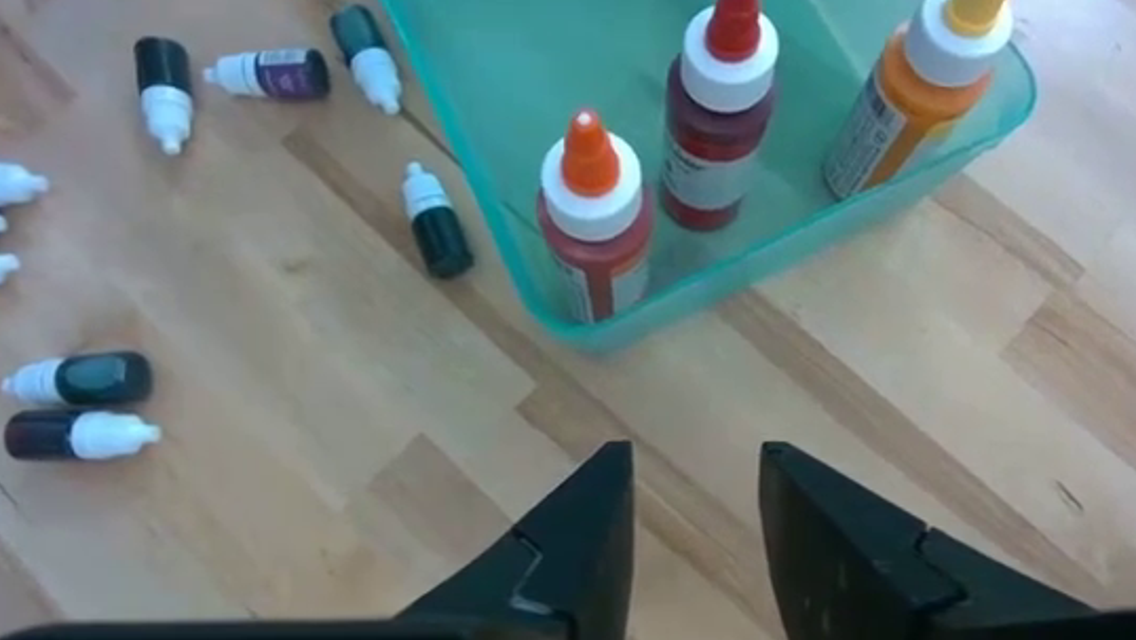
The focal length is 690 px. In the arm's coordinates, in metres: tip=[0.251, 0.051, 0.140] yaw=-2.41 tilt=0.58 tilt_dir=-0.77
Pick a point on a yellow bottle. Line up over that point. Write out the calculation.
Yellow bottle: pixel (928, 83)
Where the gripper would land: (692, 502)
Error right in the picture ~ 0.074 m
Error up in the picture ~ 0.126 m
Picture right, in the arm's axes = (cos(yaw), sin(yaw)) = (cos(-2.41), sin(-2.41)) = (-0.744, -0.668)
Picture up, in the arm's axes = (-sin(yaw), cos(yaw)) = (0.668, -0.744)
Move = error right * picture right + error up * picture up = 0.074 * (-0.744, -0.668) + 0.126 * (0.668, -0.744) = (0.029, -0.143) m
Goal = tip + move = (0.251, 0.051) + (0.029, -0.143) = (0.280, -0.092) m
Length of the move = sqrt(0.029**2 + (-0.143)**2) = 0.146 m
Already lined up (within 0.02 m)? 0.146 >= 0.02, so no
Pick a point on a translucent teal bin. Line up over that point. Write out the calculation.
Translucent teal bin: pixel (528, 51)
Where the gripper would land: (692, 502)
Error right in the picture ~ -0.069 m
Error up in the picture ~ 0.195 m
Picture right, in the arm's axes = (cos(yaw), sin(yaw)) = (cos(-2.41), sin(-2.41)) = (-0.744, -0.668)
Picture up, in the arm's axes = (-sin(yaw), cos(yaw)) = (0.668, -0.744)
Move = error right * picture right + error up * picture up = -0.069 * (-0.744, -0.668) + 0.195 * (0.668, -0.744) = (0.182, -0.099) m
Goal = tip + move = (0.251, 0.051) + (0.182, -0.099) = (0.433, -0.048) m
Length of the move = sqrt(0.182**2 + (-0.099)**2) = 0.207 m
Already lined up (within 0.02 m)? 0.207 >= 0.02, so no
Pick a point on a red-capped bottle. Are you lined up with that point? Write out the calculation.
Red-capped bottle: pixel (721, 77)
Where the gripper would land: (692, 502)
Error right in the picture ~ 0.008 m
Error up in the picture ~ 0.115 m
Picture right, in the arm's axes = (cos(yaw), sin(yaw)) = (cos(-2.41), sin(-2.41)) = (-0.744, -0.668)
Picture up, in the arm's axes = (-sin(yaw), cos(yaw)) = (0.668, -0.744)
Move = error right * picture right + error up * picture up = 0.008 * (-0.744, -0.668) + 0.115 * (0.668, -0.744) = (0.071, -0.091) m
Goal = tip + move = (0.251, 0.051) + (0.071, -0.091) = (0.322, -0.040) m
Length of the move = sqrt(0.071**2 + (-0.091)**2) = 0.115 m
Lined up (within 0.02 m)? 0.115 >= 0.02, so no
